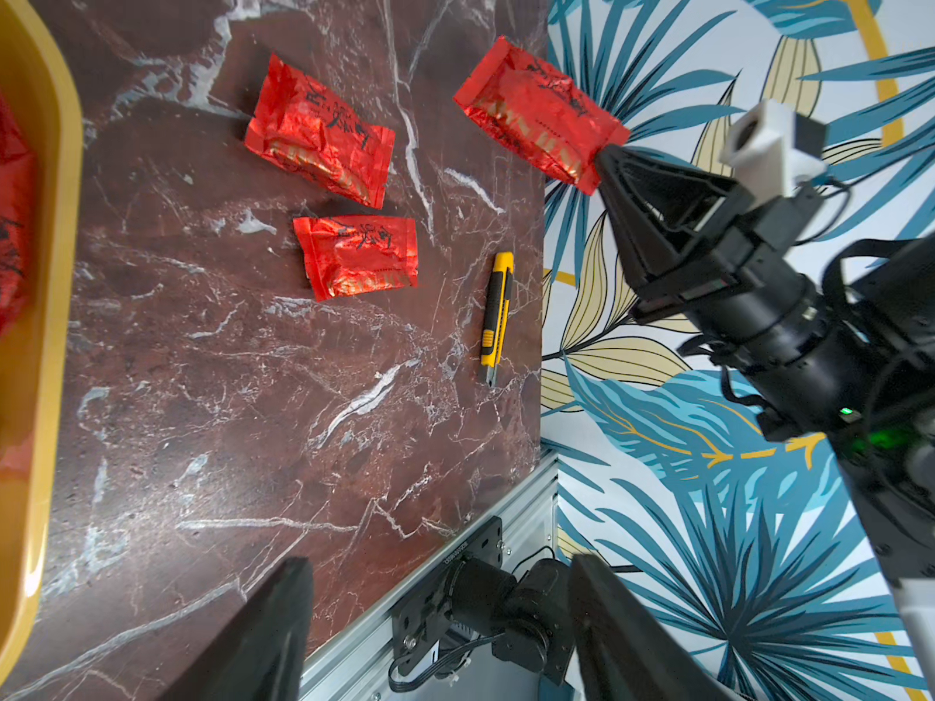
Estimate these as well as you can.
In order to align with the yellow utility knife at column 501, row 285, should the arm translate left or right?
Right

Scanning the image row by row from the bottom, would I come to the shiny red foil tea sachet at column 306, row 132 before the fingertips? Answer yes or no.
No

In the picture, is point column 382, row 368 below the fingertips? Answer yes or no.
No

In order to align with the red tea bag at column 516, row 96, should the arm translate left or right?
Right

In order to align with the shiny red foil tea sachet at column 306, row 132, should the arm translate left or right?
Left

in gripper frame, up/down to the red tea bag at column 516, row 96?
Up: 4 inches

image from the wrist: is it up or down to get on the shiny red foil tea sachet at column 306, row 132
Up

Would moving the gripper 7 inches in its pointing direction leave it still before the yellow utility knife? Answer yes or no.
Yes

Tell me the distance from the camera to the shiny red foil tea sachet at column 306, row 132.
10 inches

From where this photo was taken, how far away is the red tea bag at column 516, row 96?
10 inches

